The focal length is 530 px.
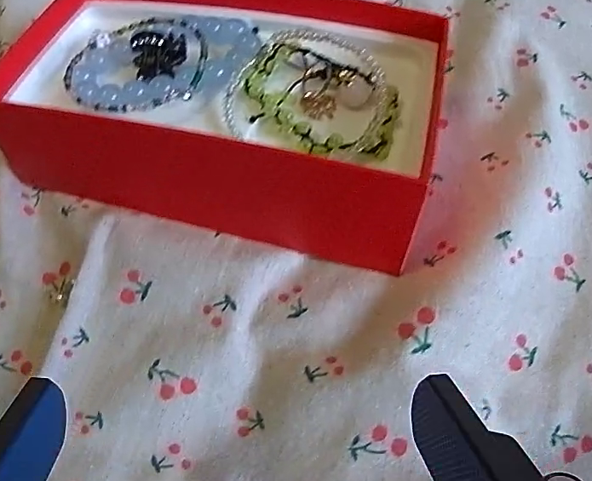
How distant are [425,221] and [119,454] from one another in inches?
5.83

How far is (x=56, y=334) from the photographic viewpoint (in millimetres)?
182

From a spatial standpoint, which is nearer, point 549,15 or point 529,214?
point 529,214

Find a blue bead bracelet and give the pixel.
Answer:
(145, 65)

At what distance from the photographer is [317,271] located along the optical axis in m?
0.199

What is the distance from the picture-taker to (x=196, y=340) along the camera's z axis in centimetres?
18.6

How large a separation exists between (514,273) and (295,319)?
0.085 meters

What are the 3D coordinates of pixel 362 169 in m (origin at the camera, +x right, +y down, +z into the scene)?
(0.020, -0.021, 0.153)

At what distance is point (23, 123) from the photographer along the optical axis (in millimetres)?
180

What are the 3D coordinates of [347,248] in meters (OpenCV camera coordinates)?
(0.019, 0.003, 0.190)

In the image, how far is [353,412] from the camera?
0.552 ft

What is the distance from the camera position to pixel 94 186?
20.6 centimetres

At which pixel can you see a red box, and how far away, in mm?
[203,174], 177 mm

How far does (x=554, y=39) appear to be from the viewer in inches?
9.70

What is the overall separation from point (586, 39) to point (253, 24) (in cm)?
18.6

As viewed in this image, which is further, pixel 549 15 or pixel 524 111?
pixel 549 15

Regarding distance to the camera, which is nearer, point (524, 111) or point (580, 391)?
point (580, 391)

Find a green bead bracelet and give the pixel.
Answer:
(313, 105)

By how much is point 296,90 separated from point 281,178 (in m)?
0.051

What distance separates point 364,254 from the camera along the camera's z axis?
7.49 inches
